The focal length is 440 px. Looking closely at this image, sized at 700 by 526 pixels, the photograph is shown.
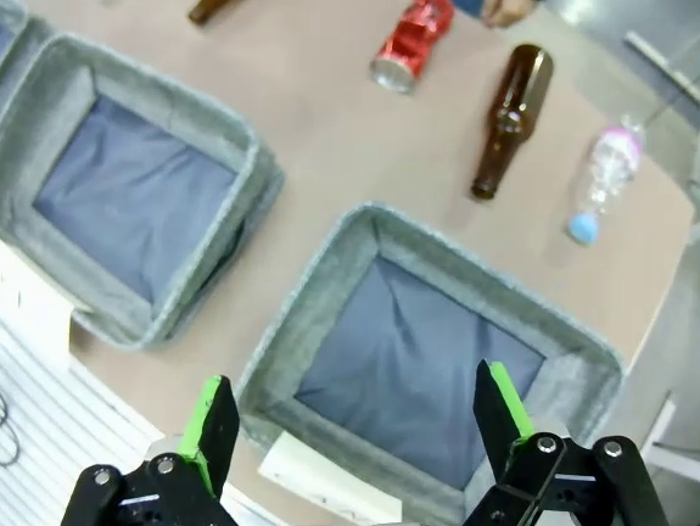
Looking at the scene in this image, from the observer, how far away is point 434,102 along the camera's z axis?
1.526 ft

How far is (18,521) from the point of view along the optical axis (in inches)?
19.35

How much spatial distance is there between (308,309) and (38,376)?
1.543 ft

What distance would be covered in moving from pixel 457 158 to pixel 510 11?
298 millimetres

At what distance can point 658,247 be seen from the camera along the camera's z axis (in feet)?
1.503

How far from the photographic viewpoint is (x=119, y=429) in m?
0.538

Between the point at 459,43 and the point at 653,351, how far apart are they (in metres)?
1.378

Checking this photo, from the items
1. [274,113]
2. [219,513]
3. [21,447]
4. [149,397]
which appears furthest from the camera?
[21,447]

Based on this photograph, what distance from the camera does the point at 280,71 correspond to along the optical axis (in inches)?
18.22

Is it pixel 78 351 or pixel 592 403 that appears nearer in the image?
pixel 592 403

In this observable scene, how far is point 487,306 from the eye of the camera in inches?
16.20

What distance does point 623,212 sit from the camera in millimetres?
461

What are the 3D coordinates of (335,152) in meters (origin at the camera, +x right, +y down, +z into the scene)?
(-0.015, -0.114, 0.452)

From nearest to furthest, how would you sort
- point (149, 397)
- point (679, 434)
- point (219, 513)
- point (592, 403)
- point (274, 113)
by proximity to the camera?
1. point (219, 513)
2. point (592, 403)
3. point (149, 397)
4. point (274, 113)
5. point (679, 434)

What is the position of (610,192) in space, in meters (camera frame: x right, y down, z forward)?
(0.288, -0.079, 0.430)

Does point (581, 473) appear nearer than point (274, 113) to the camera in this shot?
Yes

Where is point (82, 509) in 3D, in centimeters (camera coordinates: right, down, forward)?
(-5.9, 5.4, 7.5)

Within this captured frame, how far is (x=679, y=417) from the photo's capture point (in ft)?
4.177

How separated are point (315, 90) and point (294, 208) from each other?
0.447ft

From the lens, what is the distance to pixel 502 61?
47.8 cm

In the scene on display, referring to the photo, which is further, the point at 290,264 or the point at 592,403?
the point at 290,264

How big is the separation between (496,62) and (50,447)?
0.814m

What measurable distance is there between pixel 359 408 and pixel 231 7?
0.484 m
